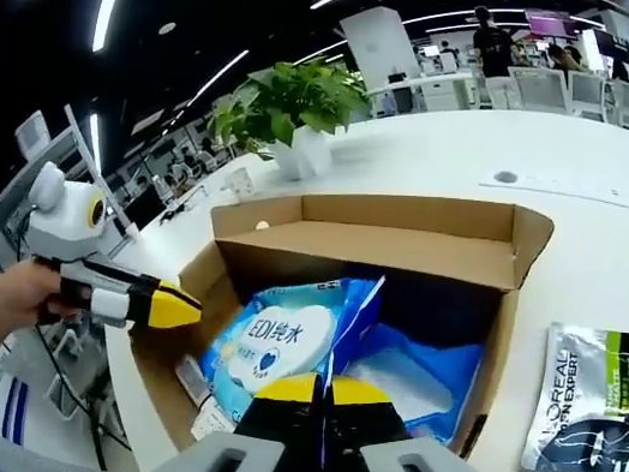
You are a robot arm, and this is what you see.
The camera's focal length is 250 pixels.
<question>How far does the potted plant near [292, 111] lie from the point of view of this shot? Round it. Tell me briefly.</question>
<answer>The potted plant near [292, 111] sits about 0.50 m away.</answer>
<question>Pixel [522, 157] farther than pixel [396, 420] by? Round it. Tell me briefly.</question>
<answer>That's about 0.28 m.</answer>
<question>Report the depth value at pixel [306, 342]. Round it. Tell me briefly.</question>
<answer>0.14 m.</answer>
<question>Pixel [136, 111]: less than 2 m from camera? Answer yes or no.</question>
<answer>no</answer>
<question>Of pixel [407, 340] and pixel [372, 41], which lies nearer to the camera? Tell me briefly.</question>
<answer>pixel [407, 340]</answer>
